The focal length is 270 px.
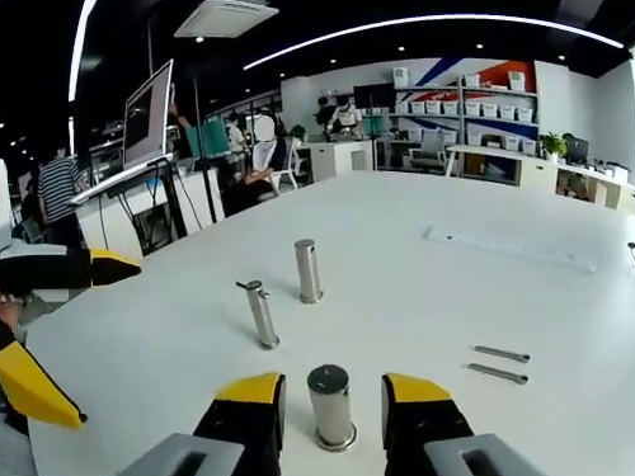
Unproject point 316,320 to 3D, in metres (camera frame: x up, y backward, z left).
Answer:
(-0.079, -0.250, 0.001)

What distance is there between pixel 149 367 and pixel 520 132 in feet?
17.86

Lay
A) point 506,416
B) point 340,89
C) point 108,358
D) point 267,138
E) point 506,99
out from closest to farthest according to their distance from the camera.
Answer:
1. point 506,416
2. point 108,358
3. point 267,138
4. point 506,99
5. point 340,89

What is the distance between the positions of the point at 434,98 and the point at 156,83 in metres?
5.39

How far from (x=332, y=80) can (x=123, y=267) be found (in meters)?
6.42

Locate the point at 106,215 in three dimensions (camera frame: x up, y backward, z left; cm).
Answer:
(18.5, -140.1, 143.0)

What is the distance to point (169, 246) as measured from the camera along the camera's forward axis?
47.9 cm

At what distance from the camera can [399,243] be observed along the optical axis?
394 mm

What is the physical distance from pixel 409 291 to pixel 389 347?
0.290 feet

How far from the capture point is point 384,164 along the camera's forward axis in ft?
16.73

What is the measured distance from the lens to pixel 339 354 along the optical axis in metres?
0.20

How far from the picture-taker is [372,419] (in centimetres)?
14.4

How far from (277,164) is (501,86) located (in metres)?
4.32

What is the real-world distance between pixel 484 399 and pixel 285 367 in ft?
0.52

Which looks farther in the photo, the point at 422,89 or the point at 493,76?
the point at 422,89

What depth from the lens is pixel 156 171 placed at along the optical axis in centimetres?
50.6

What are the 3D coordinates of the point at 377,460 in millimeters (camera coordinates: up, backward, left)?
(-130, -115, -36)

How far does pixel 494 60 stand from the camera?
11.418 ft

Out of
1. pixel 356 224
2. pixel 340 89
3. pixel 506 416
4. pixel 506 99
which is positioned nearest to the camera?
pixel 506 416

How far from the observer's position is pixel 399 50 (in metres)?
4.30

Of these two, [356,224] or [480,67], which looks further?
[480,67]

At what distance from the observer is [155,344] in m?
0.23
